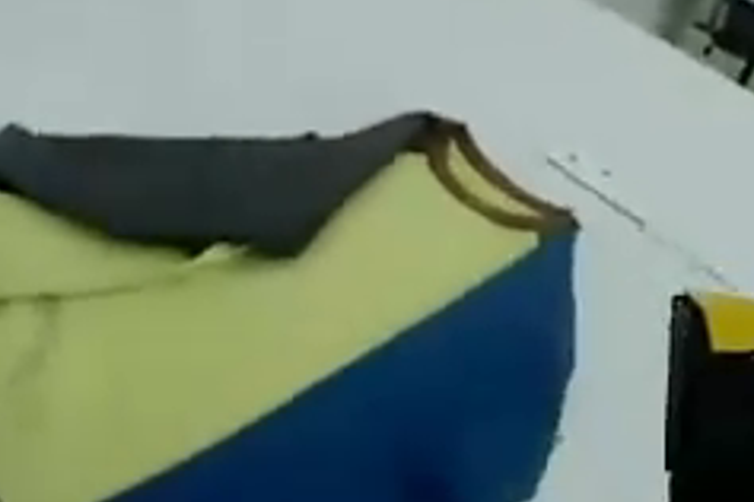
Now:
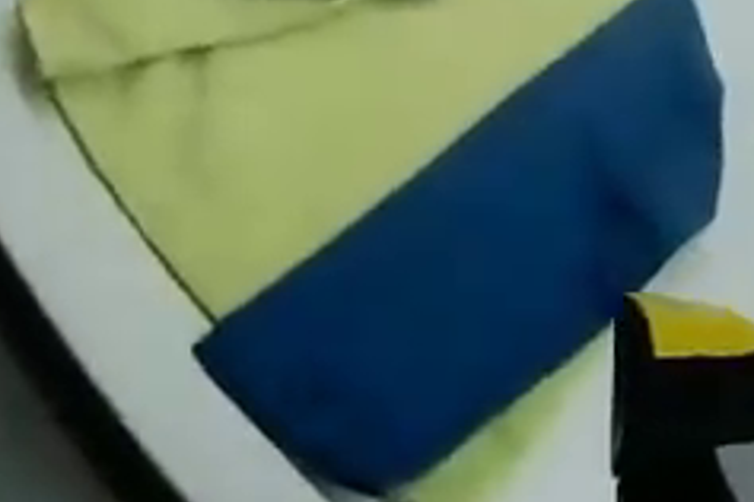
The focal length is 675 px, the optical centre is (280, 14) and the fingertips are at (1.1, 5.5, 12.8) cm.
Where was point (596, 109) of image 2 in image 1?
[430, 385]
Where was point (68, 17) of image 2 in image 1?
out of view
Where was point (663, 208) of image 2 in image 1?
[472, 488]
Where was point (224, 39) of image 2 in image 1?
[76, 290]
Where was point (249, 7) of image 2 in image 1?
[107, 261]
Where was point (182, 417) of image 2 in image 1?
out of view
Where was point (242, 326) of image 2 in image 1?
out of view
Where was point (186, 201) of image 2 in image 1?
[14, 431]
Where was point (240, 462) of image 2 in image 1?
out of view
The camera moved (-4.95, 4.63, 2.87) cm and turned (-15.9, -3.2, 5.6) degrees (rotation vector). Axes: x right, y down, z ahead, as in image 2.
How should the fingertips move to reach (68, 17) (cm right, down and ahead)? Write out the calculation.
In image 1: out of view, so can't triangulate
Depth by eye ≈ 29.6 cm
Right of the camera ≈ -9.6 cm
Down from the camera ≈ 0.1 cm
Offset = (right, down, depth) - fingertips = (-9.6, 0.1, 29.6) - (1.1, 5.5, 12.8) = (-10.7, -5.4, 16.8) cm
If I closed now, would that point be between the fingertips? no
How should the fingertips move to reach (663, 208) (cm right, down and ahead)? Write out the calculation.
In image 1: (472, 488)
Lens distortion: too large to triangulate
Depth by eye ≈ 25.7 cm
Right of the camera ≈ 17.1 cm
Down from the camera ≈ 8.7 cm
Offset = (right, down, depth) - fingertips = (17.1, 8.7, 25.7) - (1.1, 5.5, 12.8) = (16.0, 3.2, 12.9) cm
If I closed now, would that point be between the fingertips? no
